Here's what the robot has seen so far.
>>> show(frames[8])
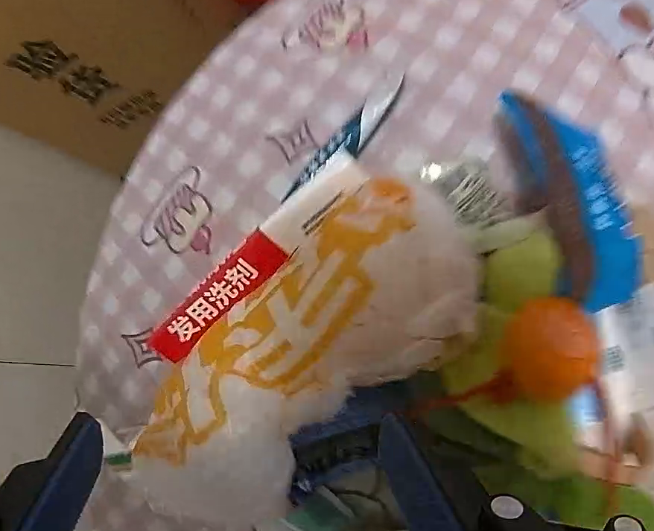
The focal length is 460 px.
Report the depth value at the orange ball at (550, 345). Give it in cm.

about 11.9cm

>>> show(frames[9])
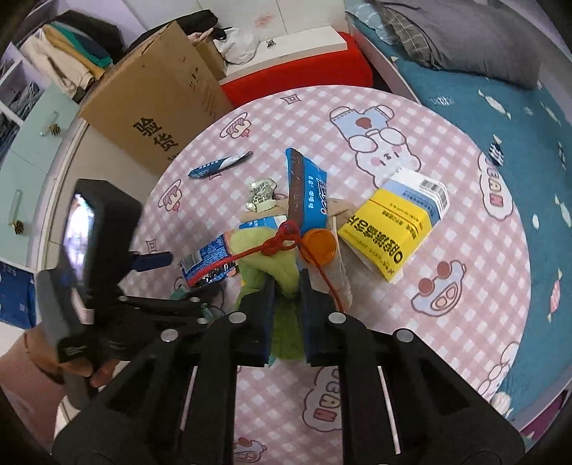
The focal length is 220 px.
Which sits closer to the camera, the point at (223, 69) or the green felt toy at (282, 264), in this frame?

the green felt toy at (282, 264)

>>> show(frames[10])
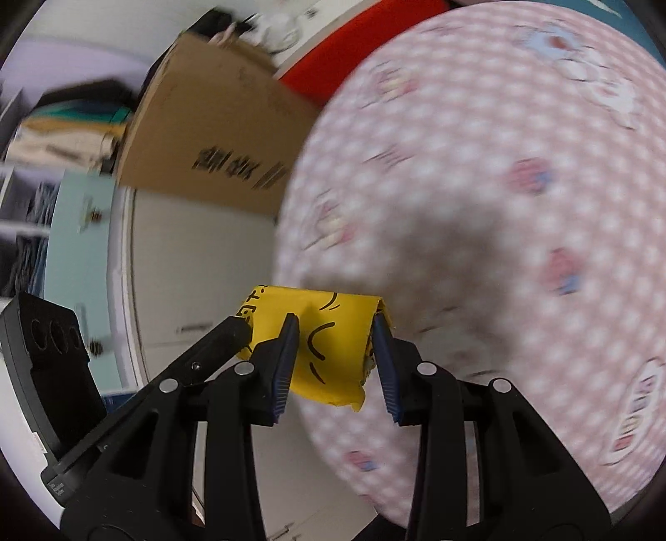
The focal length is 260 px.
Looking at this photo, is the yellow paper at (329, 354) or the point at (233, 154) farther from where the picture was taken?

the point at (233, 154)

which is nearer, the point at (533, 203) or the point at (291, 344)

the point at (291, 344)

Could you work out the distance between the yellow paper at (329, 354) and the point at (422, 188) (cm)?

about 13.4cm

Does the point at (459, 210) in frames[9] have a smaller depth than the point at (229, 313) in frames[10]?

yep

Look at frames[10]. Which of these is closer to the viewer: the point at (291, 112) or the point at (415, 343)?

the point at (415, 343)

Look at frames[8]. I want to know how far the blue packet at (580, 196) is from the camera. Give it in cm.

about 14.5cm

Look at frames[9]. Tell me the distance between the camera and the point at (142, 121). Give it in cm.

about 66.4cm

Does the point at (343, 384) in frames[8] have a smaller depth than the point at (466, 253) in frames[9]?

yep

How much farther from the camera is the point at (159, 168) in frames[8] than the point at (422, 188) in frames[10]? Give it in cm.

9.1cm

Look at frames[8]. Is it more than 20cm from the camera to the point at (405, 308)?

nope

